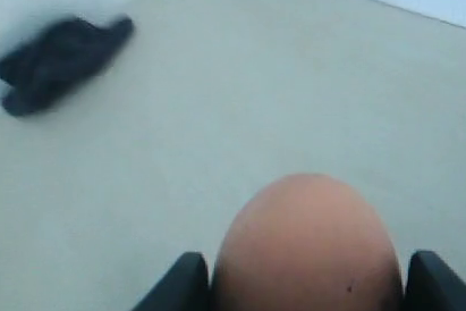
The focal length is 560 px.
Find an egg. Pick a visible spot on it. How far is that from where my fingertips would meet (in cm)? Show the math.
Where the fingertips would meet: pixel (308, 292), depth ≈ 12.0 cm
Egg: pixel (308, 292), depth ≈ 10.5 cm
Forward = object depth - fingertip depth = 10.5 - 12.0 = -1.5 cm
Right of the fingertips ≈ 0.0 cm
Down from the fingertips ≈ -0.4 cm
Distance = sqrt(forward^2 + right^2 + down^2) = sqrt((-1.5)^2 + 0.0^2 + (-0.4)^2) = 1.6 cm
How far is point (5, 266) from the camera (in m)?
0.57
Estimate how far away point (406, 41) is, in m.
0.53
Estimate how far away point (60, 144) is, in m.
0.69
